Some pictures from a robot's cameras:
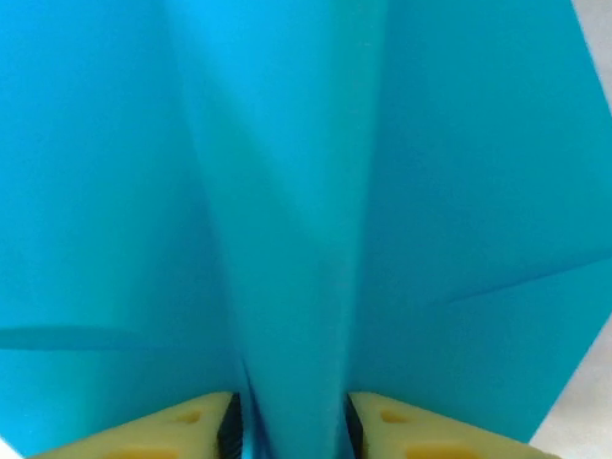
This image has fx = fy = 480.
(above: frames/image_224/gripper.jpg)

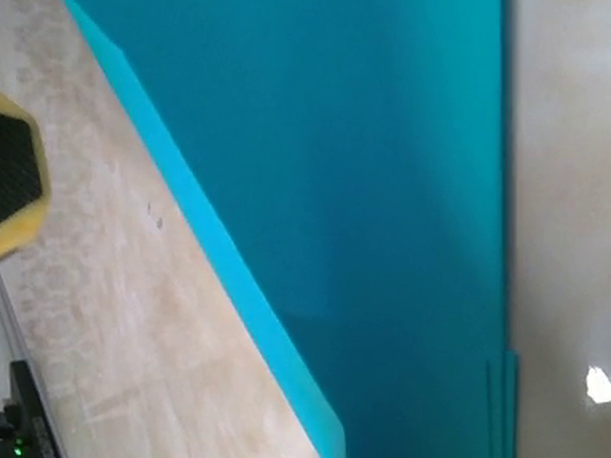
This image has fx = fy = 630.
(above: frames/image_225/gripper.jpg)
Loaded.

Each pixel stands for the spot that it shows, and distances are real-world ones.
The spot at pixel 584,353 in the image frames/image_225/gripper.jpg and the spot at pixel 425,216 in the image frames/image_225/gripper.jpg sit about 2.5 cm from each other.
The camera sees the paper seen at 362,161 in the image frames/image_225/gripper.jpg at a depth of 8.0 cm.
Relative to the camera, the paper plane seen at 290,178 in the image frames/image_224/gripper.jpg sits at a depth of 8.7 cm.
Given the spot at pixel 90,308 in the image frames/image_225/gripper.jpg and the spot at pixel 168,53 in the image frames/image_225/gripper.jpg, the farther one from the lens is the spot at pixel 90,308 in the image frames/image_225/gripper.jpg.
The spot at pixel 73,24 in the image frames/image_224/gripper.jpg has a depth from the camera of 8.2 cm.
